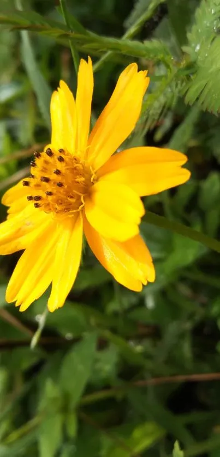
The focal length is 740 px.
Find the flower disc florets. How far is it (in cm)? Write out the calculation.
Pixel: (59, 182)
Edge pixels: (34, 153), (81, 207)
Apparent size = sqrt((81 - 34)^2 + (207 - 153)^2) = 72 px
Actual size: about 1.1 cm
Depth = focal length * actual size / apparent size = 740 * 1.1 / 72 = 11.3 cm
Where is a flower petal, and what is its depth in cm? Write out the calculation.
Pixel: (117, 116)
Edge pixels: (93, 168), (140, 71)
Apparent size = sqrt((140 - 93)^2 + (168 - 71)^2) = 108 px
Actual size: about 1.5 cm
Depth = focal length * actual size / apparent size = 740 * 1.5 / 108 = 10.3 cm
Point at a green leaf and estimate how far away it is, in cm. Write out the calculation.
Pixel: (36, 78)
Edge pixels: (22, 31), (49, 128)
Apparent size = sqrt((49 - 22)^2 + (128 - 31)^2) = 101 px
Actual size: about 2.1 cm
Depth = focal length * actual size / apparent size = 740 * 2.1 / 101 = 15.4 cm
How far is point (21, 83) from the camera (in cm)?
18.7
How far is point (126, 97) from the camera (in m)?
0.10
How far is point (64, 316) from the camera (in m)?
0.17
